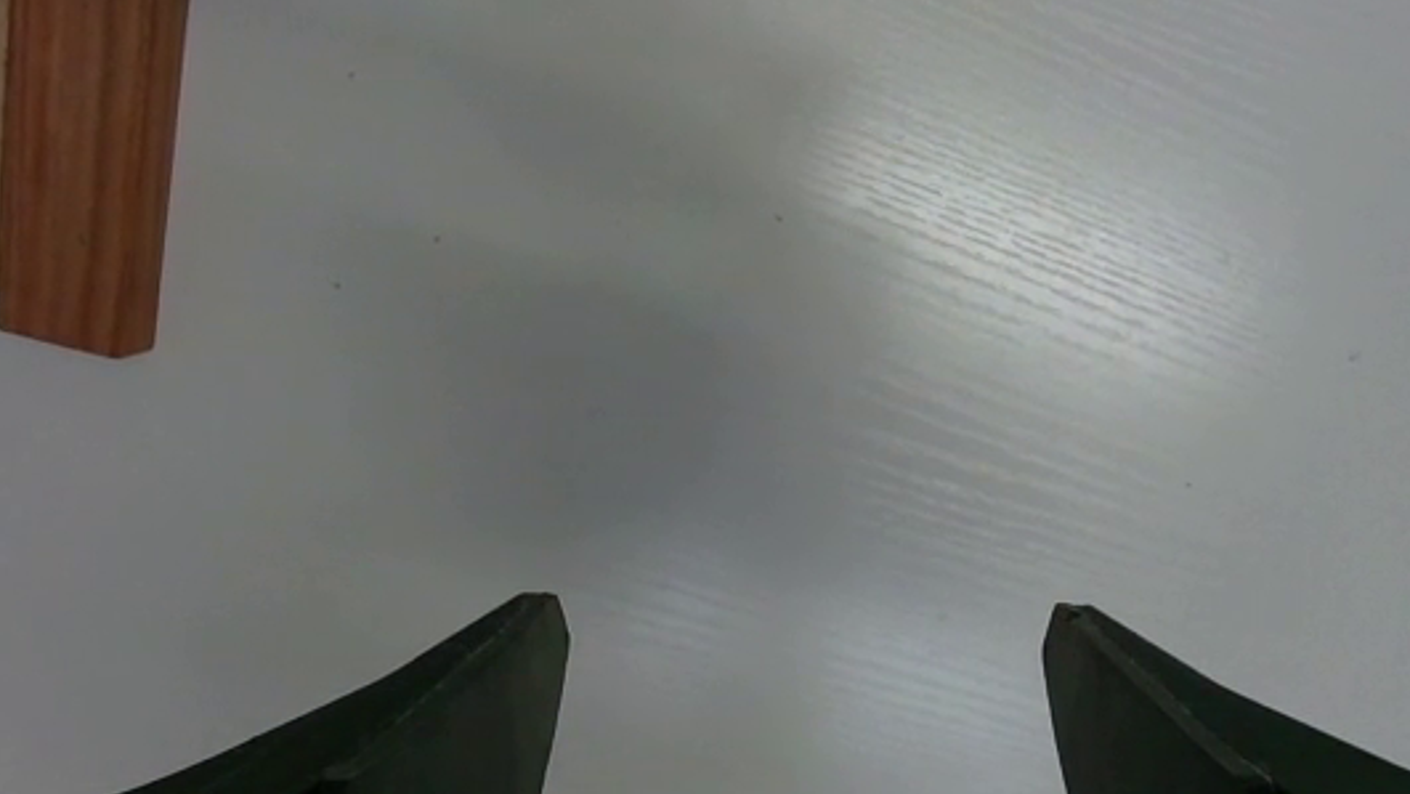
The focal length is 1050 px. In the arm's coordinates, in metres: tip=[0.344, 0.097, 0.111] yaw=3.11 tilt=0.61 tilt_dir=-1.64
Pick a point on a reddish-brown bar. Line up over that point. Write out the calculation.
Reddish-brown bar: at (96, 22)
Where the gripper would land: (789, 440)
Gap right in the image ≈ -0.150 m
Gap up in the image ≈ 0.098 m
Image right, in the arm's axes = (cos(yaw), sin(yaw)) = (cos(3.11), sin(3.11)) = (-1.000, 0.032)
Image up, in the arm's axes = (-sin(yaw), cos(yaw)) = (-0.032, -1.000)
Move = gap right × image right + gap up × image up = -0.150 × (-1.000, 0.032) + 0.098 × (-0.032, -1.000) = (0.147, -0.103) m
Target = tip + move = (0.344, 0.097) + (0.147, -0.103) = (0.491, -0.006) m
Length of the move = √(0.147² + (-0.103)²) = 0.179 m
Lined up before the move (within 0.02 m)? 0.179 ≥ 0.02, so no
